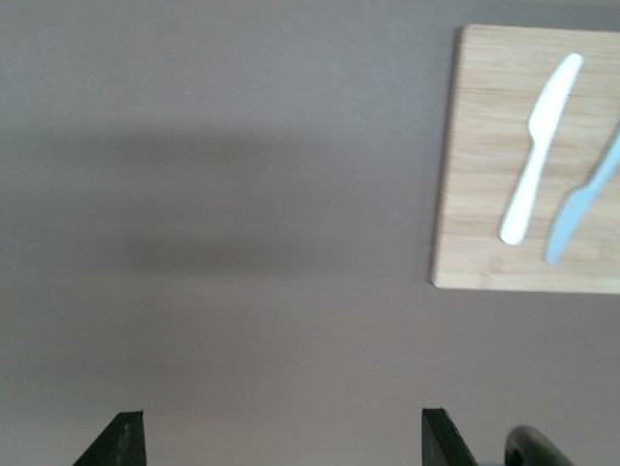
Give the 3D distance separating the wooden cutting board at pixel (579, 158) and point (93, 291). ~47.6 centimeters
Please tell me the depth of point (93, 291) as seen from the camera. ~45.6 centimeters
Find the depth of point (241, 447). ~50.4 centimeters
